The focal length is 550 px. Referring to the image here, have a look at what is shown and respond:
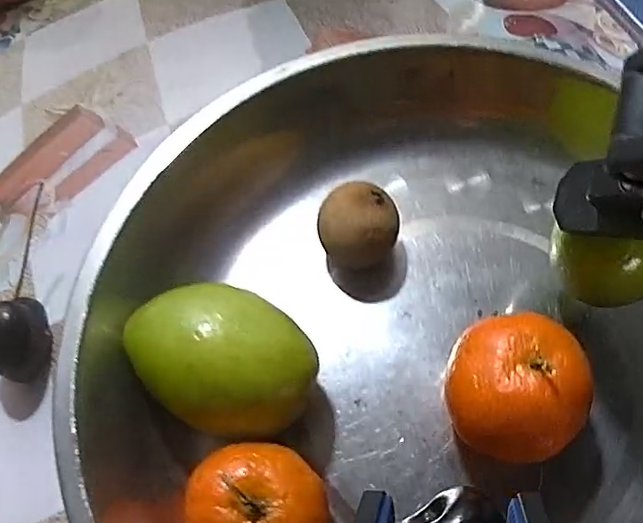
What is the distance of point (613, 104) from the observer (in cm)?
17.3

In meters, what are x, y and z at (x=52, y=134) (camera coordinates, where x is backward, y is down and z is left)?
(-0.219, -0.059, 0.121)

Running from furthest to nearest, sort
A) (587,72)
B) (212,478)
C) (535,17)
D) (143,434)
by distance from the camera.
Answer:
1. (535,17)
2. (587,72)
3. (143,434)
4. (212,478)

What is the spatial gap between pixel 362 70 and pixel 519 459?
0.445ft

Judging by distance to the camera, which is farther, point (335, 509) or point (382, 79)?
point (382, 79)

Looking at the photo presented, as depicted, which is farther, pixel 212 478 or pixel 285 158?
pixel 285 158

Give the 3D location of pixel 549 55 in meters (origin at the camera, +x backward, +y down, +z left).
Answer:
(-0.178, -0.079, -0.078)

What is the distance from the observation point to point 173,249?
0.166m

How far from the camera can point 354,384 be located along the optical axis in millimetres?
159

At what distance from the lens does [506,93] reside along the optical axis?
0.187m

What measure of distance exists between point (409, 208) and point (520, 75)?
6.5cm

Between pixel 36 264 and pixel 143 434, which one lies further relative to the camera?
pixel 36 264

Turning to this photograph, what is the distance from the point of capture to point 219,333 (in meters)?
0.133

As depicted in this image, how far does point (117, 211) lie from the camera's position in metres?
0.156

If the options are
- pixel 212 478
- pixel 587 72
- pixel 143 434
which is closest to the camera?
pixel 212 478

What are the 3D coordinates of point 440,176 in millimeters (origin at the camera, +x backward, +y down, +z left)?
(-192, -31, -41)

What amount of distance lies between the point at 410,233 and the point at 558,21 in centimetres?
15.0

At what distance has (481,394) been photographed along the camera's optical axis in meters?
0.125

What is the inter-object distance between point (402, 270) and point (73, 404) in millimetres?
108

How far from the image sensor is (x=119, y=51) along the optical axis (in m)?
0.240

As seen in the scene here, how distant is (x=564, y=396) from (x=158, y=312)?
0.105 m

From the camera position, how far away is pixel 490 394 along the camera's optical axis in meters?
0.124

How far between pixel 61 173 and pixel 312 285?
0.120 metres
